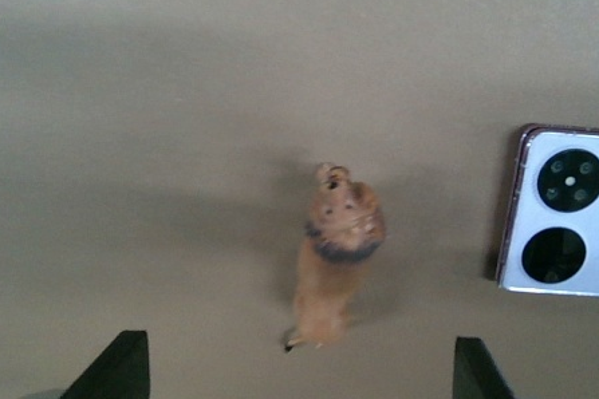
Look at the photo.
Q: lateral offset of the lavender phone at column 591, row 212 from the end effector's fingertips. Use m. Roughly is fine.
0.13 meters to the right
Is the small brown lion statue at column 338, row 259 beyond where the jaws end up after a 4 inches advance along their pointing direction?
No
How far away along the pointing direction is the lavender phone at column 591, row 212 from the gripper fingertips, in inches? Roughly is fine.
About 3 inches
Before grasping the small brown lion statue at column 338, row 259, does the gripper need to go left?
No
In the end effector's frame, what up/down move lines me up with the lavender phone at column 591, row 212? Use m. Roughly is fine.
0.04 meters up
